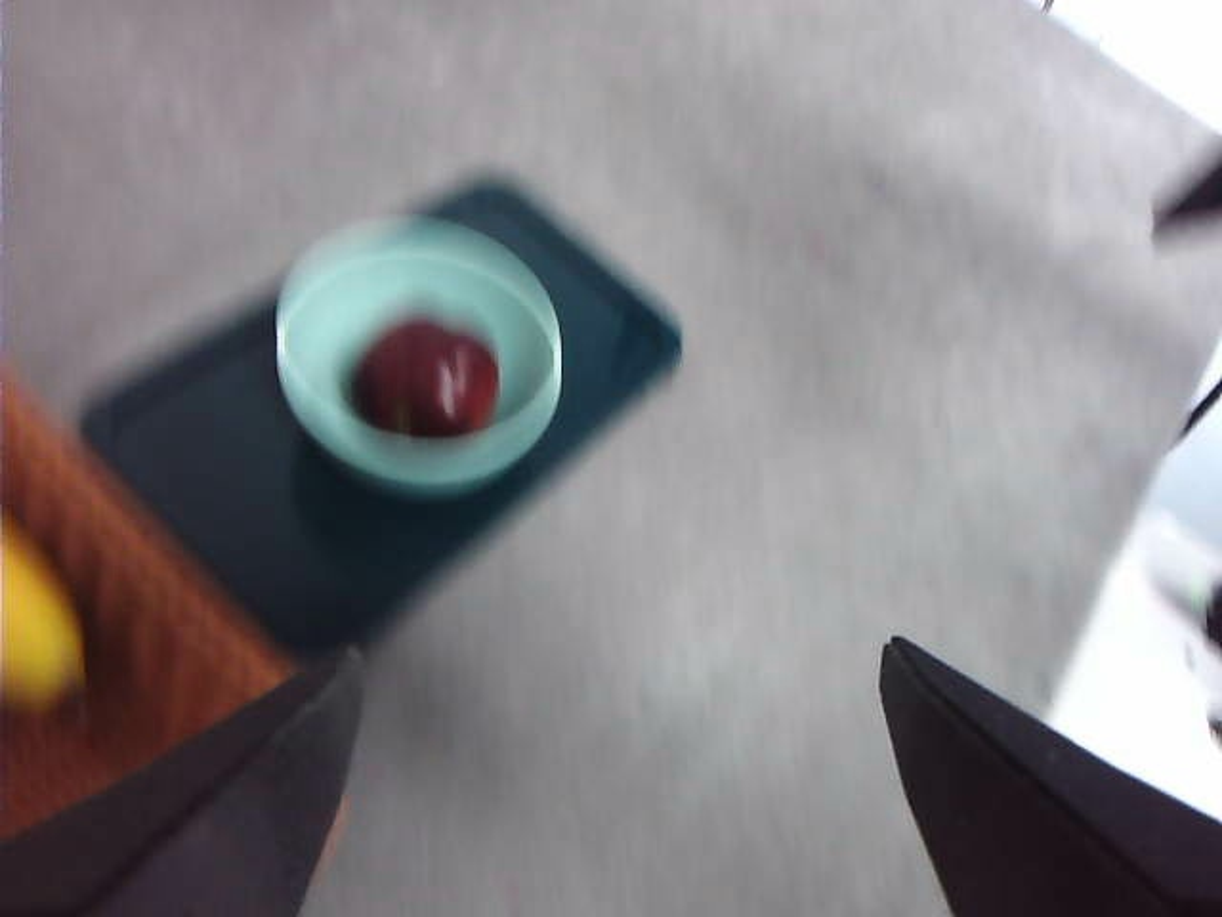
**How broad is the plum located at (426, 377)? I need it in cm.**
About 6.2 centimetres

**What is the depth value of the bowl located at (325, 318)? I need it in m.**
About 0.400 metres

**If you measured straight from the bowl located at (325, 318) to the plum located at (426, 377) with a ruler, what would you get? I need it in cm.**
About 6.1 centimetres

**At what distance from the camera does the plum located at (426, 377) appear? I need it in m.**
About 0.381 metres

